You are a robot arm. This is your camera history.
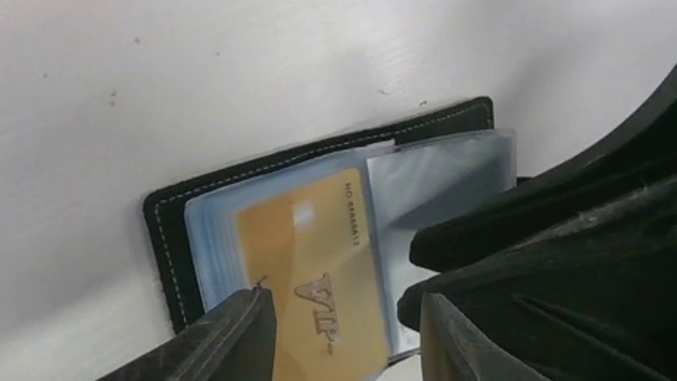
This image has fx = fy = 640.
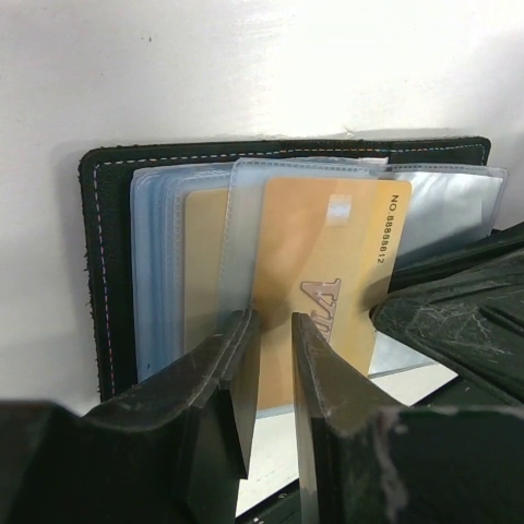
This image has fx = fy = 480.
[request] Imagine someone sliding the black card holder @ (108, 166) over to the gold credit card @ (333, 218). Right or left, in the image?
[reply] Right
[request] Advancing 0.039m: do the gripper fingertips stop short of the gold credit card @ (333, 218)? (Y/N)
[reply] N
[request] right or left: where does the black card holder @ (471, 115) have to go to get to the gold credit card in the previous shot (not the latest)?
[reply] Left
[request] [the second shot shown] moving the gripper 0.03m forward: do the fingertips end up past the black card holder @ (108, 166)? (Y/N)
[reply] Y
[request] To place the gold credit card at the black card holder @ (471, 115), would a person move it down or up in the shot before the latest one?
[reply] Up
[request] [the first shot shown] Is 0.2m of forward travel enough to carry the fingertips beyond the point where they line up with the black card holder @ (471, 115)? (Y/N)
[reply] Y
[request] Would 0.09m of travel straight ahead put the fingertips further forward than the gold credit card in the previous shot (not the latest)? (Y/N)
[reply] Y
